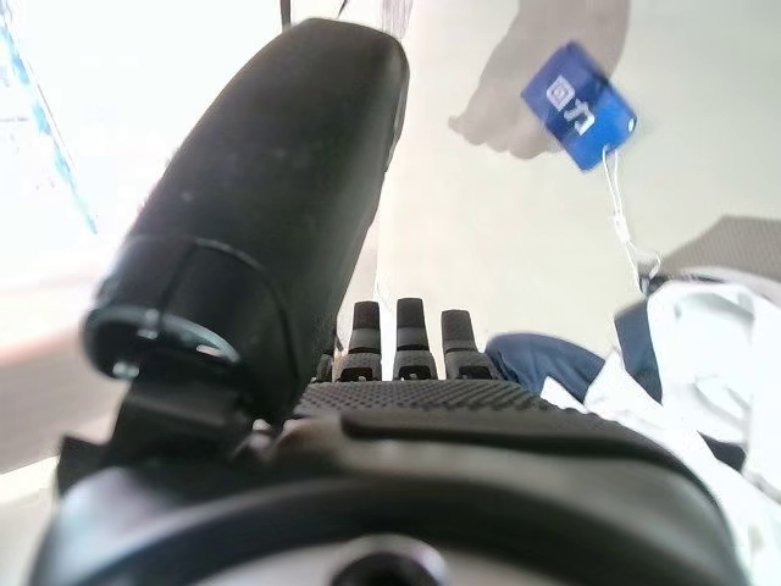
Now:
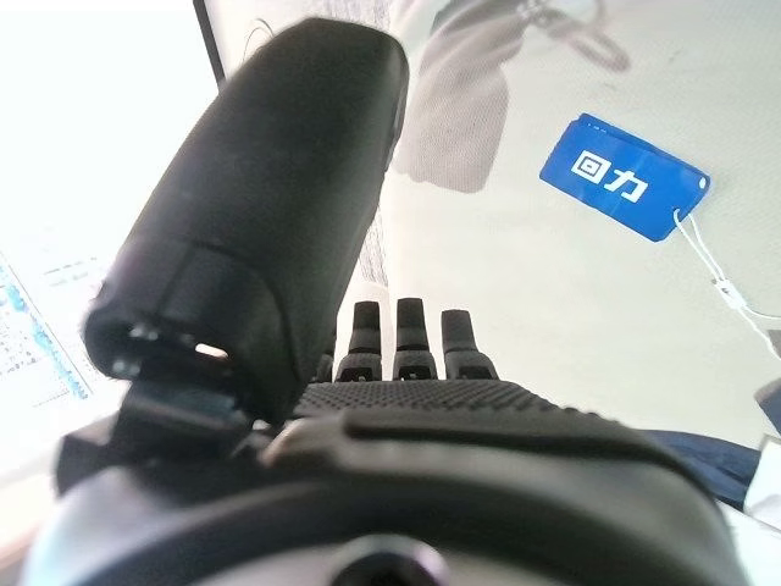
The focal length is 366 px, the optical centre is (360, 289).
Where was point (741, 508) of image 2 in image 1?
[574, 395]
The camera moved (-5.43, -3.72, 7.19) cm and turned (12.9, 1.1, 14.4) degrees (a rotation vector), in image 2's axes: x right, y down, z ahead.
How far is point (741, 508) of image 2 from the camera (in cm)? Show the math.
Same point in image 1: (574, 395)
Lens distortion: too large to triangulate
Depth by eye ≈ 27.2 cm
